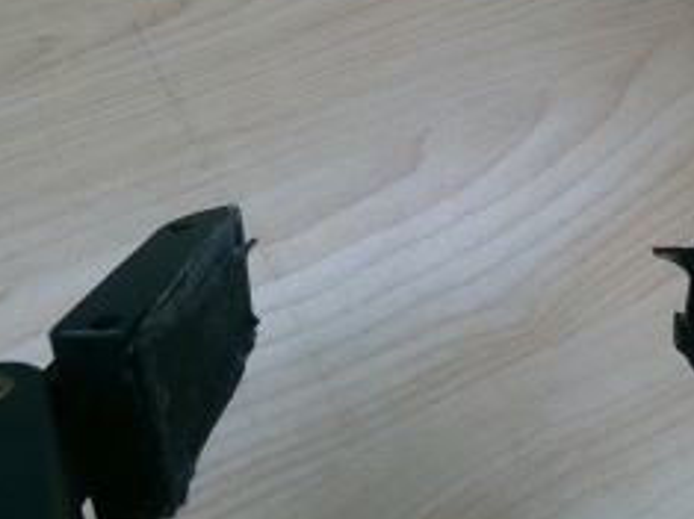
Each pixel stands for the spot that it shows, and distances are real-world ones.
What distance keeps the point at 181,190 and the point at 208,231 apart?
0.117 metres

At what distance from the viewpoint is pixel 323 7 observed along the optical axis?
25.2 cm

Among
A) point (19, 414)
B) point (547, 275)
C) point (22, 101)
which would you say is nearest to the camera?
point (19, 414)

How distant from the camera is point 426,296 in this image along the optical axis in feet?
0.626

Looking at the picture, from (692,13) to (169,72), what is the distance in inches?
8.18

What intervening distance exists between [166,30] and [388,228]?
0.381 ft

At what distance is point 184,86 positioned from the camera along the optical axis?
0.762 ft

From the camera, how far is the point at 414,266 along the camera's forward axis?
19.6cm

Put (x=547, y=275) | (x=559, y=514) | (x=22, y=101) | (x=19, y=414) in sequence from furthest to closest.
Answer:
(x=22, y=101) → (x=547, y=275) → (x=559, y=514) → (x=19, y=414)

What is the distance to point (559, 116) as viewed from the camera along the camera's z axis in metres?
0.223

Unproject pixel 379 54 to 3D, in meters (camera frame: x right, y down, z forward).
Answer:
(0.013, -0.076, 0.239)

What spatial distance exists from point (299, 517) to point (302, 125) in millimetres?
126

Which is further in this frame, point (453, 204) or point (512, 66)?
point (512, 66)

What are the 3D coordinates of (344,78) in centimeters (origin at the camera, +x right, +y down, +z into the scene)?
(0.0, -6.5, 23.4)

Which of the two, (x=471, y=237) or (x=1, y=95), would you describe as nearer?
(x=471, y=237)

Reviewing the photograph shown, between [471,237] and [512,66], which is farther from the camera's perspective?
[512,66]

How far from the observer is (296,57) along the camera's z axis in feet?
0.783

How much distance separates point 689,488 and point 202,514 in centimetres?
12.7

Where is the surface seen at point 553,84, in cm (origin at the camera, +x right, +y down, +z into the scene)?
(7.7, -6.5, 23.1)

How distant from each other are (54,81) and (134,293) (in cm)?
18.0

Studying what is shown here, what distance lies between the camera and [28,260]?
0.200 meters

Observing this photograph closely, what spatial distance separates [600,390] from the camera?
0.175m

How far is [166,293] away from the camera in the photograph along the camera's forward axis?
0.084 m
